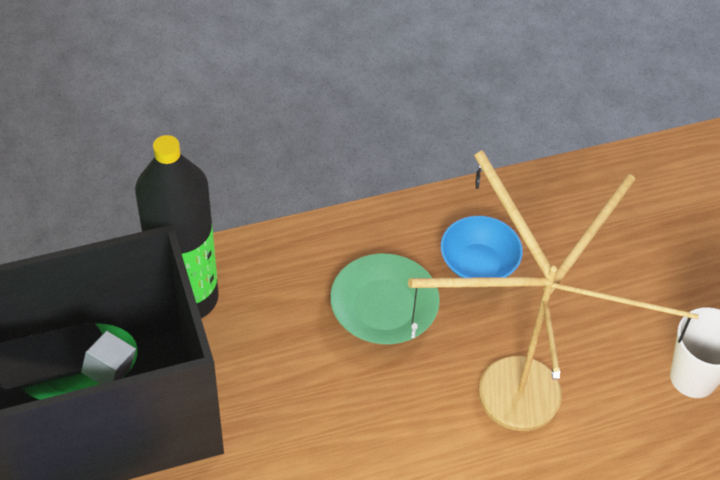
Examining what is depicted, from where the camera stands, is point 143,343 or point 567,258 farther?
point 143,343

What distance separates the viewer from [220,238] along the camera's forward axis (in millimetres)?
1804

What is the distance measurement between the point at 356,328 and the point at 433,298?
114 mm

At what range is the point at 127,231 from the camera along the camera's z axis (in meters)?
2.60

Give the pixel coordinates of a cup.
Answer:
(703, 348)

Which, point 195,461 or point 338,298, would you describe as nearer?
point 195,461

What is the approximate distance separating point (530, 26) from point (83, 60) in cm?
102.5

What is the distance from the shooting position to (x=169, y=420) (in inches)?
58.99

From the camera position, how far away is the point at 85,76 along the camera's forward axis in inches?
112.26

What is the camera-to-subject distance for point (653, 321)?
1.75 m

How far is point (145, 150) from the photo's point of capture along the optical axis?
273.1cm

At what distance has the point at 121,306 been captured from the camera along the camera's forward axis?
1.62 meters

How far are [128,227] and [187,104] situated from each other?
1.151 feet

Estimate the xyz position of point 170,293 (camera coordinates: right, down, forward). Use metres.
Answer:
(-0.240, 0.068, 1.635)

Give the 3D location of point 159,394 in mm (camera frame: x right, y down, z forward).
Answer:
(-225, 174, 1446)

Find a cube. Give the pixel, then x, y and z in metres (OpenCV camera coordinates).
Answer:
(108,359), at (-0.284, 0.135, 1.457)

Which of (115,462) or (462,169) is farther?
(462,169)

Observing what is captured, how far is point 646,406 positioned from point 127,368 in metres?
0.67

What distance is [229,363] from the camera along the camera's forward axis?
5.523ft
